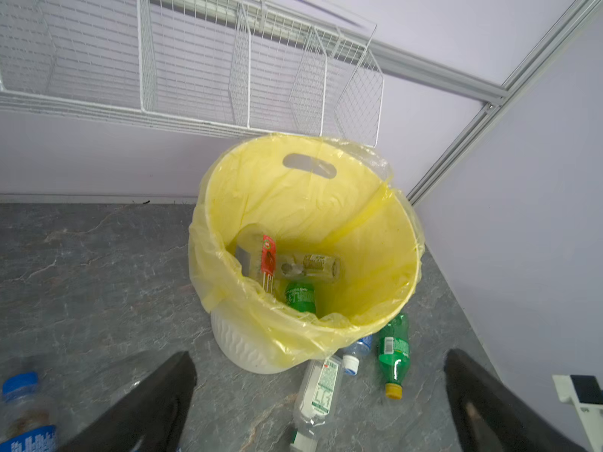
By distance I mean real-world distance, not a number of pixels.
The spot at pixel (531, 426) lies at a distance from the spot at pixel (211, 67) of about 51.7 cm.
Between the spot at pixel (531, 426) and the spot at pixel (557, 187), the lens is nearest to the spot at pixel (531, 426).
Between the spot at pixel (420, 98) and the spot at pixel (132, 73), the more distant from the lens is the spot at pixel (420, 98).
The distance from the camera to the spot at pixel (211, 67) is 43.1 cm.
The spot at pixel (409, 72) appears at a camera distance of 49.1 cm.
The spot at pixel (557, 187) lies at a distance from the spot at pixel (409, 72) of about 41.6 cm.
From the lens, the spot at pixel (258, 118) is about 52.9 cm away.
